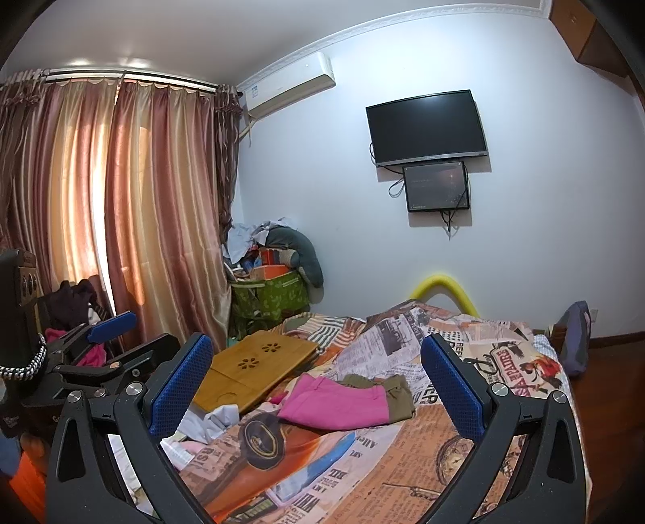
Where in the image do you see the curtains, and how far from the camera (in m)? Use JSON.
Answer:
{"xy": [121, 202], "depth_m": 1.274}

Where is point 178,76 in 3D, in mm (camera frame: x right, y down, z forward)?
(-1229, -1716, 1485)

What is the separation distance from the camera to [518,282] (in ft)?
3.855

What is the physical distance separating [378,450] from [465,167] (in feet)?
4.984

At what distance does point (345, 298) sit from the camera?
1.905 metres

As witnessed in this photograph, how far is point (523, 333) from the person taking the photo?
0.683 m

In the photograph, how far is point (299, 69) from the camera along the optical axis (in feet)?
4.930

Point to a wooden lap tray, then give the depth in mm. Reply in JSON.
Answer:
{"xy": [258, 363], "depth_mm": 870}

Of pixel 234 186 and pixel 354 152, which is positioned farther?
pixel 234 186

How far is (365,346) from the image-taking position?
0.807m

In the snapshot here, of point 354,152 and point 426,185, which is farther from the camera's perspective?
point 354,152

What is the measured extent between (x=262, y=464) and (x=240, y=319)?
172.0cm

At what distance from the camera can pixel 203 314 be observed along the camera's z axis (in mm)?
1696

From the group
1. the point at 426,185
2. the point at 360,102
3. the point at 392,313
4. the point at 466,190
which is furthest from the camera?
the point at 360,102

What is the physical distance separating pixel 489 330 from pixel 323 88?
193.8 centimetres

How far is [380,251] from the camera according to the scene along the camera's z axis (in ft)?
5.505

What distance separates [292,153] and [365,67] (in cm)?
93.4

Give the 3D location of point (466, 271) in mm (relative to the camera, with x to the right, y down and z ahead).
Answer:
(956, 21, 1368)

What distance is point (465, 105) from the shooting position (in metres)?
1.063
